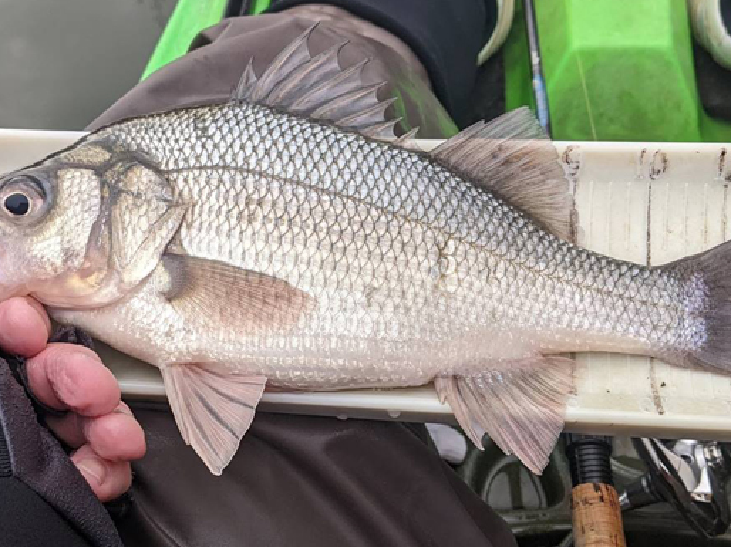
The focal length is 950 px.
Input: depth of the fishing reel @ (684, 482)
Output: Somewhere near 16.3 in.
